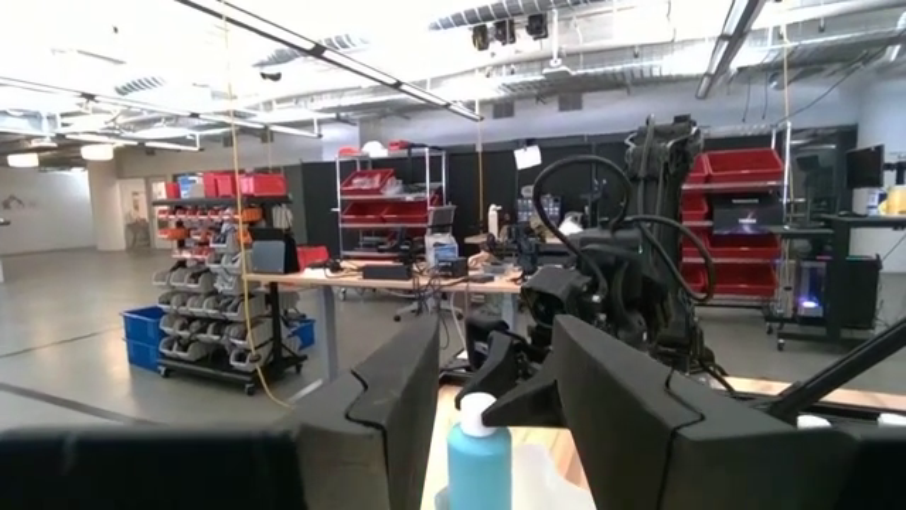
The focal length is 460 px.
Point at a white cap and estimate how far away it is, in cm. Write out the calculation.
Pixel: (476, 403)
Opposite edges: (477, 393), (477, 437)
Apparent span = 437 - 393 = 44 px
Physical span ≈ 3.2 cm
Distance = focal length * physical span / apparent span = 460 * 3.2 / 44 = 33.5 cm
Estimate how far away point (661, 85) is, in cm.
485.4
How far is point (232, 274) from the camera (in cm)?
274.5
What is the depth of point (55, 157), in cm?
526.5
